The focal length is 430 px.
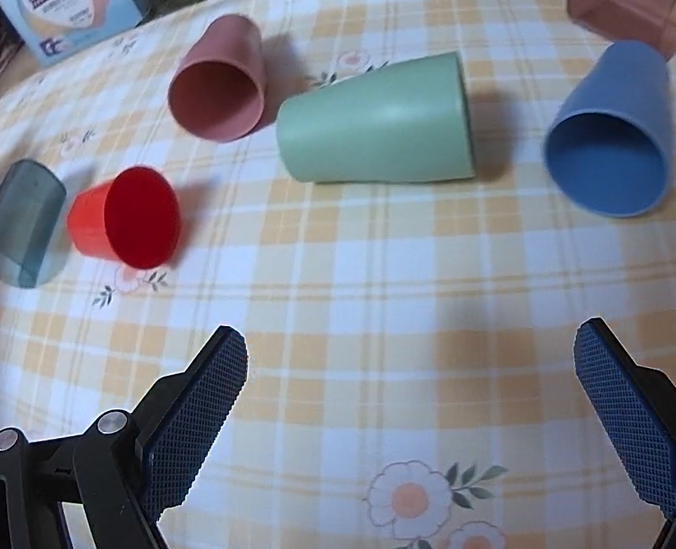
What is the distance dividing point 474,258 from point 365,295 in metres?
0.061

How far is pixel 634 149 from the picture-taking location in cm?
20.6

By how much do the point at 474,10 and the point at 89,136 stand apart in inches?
15.70

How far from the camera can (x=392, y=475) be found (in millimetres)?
188

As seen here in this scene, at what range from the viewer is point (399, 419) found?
0.199m

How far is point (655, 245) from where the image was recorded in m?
0.194

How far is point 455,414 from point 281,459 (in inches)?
3.48

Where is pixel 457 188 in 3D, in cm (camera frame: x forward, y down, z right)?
(24.3, -5.0, 6.9)

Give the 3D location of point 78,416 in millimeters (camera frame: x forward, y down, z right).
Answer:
(246, 101, -178)

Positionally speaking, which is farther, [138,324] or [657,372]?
[138,324]

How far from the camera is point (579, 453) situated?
0.167 metres

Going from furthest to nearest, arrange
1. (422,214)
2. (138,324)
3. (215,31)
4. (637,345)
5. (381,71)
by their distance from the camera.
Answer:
(215,31) > (138,324) > (422,214) > (381,71) > (637,345)

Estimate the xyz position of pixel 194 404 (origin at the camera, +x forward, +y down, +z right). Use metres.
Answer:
(0.092, 0.030, -0.033)

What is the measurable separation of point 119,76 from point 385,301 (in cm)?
41.9

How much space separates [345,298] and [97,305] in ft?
0.609

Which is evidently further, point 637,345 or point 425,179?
point 425,179

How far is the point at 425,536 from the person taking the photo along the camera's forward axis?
17.2 cm

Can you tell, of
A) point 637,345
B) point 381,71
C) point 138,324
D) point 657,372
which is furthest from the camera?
point 138,324

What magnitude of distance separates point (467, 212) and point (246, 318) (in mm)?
139

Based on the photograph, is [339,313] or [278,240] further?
[278,240]

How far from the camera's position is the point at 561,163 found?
213mm

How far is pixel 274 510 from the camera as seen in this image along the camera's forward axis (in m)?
0.194

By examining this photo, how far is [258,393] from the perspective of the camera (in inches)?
8.79
